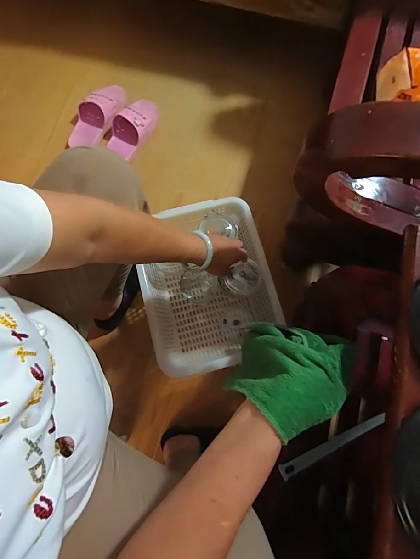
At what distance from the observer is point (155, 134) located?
3.037 feet

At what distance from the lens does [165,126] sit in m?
0.947

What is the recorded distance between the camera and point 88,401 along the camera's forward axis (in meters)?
0.356

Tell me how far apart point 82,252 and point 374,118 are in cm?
35.9

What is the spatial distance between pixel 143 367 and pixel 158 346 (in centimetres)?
9.9

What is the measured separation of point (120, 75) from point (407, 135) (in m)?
0.972

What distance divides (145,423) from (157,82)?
1.016m

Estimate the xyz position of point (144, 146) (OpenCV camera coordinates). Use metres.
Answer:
(-0.194, -0.399, 0.912)

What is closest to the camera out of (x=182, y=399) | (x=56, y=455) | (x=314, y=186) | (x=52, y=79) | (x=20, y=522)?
(x=20, y=522)

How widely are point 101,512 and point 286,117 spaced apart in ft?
3.265

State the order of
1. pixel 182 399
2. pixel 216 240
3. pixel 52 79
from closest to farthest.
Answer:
pixel 216 240
pixel 182 399
pixel 52 79

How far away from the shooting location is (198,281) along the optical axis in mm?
830

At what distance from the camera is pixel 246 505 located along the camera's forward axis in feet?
0.930

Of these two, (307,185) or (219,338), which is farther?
(219,338)

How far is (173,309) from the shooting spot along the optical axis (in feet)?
2.691

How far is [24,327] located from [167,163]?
29.06 inches

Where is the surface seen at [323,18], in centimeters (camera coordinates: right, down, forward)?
(29.3, -67.4, 78.8)

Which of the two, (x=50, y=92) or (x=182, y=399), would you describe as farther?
(x=50, y=92)

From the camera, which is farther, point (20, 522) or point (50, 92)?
point (50, 92)

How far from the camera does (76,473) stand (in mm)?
328

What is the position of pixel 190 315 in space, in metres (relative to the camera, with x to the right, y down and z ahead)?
(-0.052, 0.096, 0.816)

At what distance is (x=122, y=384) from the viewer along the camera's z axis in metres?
0.761

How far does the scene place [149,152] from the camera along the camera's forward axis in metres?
0.907
